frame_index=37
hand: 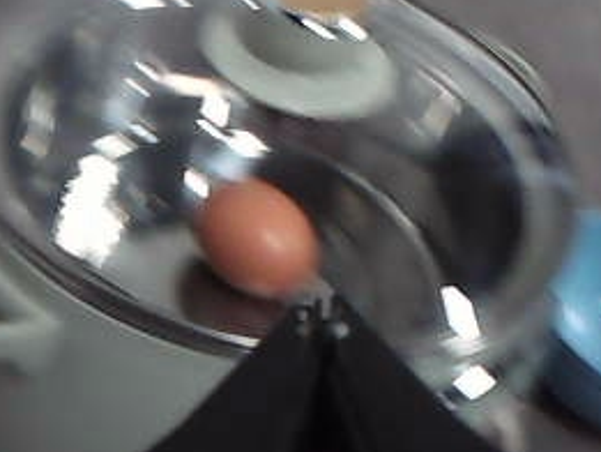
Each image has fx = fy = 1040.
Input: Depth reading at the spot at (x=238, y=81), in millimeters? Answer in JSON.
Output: {"estimate_mm": 357}
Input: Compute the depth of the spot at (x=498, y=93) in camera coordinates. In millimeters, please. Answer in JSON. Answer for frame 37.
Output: {"estimate_mm": 459}
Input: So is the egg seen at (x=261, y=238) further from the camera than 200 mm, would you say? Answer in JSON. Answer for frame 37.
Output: {"estimate": true}
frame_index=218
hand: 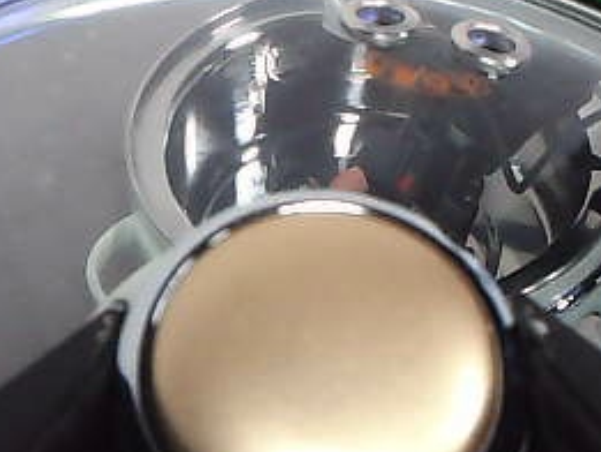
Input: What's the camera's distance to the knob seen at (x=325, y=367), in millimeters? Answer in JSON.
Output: {"estimate_mm": 107}
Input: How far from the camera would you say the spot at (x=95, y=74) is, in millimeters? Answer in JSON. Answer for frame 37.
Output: {"estimate_mm": 427}
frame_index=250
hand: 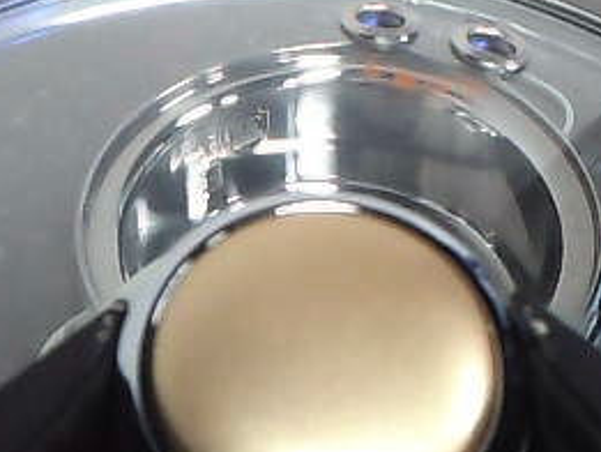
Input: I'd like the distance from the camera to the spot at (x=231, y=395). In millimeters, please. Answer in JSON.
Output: {"estimate_mm": 104}
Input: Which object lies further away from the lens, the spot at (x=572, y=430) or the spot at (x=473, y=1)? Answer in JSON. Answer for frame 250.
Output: {"estimate": "spot at (x=473, y=1)"}
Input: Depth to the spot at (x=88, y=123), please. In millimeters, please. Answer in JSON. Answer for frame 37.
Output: {"estimate_mm": 434}
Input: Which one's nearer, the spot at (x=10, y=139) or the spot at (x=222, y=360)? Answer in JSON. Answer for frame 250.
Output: {"estimate": "spot at (x=222, y=360)"}
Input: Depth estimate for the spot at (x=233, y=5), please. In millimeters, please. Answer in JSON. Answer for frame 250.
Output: {"estimate_mm": 204}
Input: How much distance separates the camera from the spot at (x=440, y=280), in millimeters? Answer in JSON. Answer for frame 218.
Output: {"estimate_mm": 113}
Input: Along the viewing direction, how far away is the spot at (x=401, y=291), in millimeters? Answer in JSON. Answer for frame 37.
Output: {"estimate_mm": 480}
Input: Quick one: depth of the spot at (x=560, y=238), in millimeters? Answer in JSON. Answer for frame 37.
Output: {"estimate_mm": 393}
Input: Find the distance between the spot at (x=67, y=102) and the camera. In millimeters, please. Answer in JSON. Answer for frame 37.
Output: {"estimate_mm": 418}
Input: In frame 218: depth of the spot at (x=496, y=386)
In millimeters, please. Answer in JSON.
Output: {"estimate_mm": 108}
